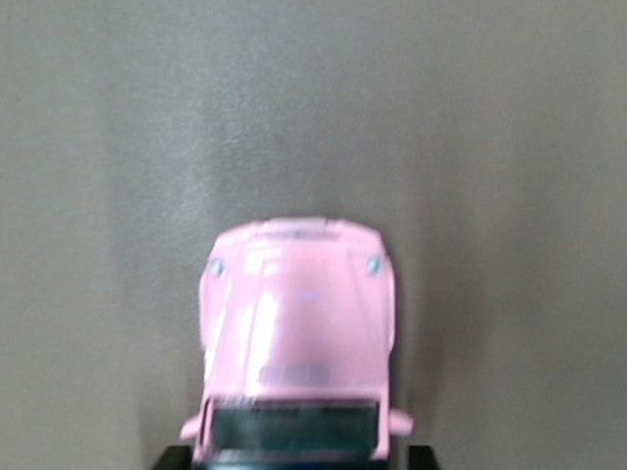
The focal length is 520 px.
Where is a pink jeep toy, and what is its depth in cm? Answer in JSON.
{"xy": [296, 422], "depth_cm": 13.3}
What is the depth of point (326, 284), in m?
0.138
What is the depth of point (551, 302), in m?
0.155
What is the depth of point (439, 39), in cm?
14.7
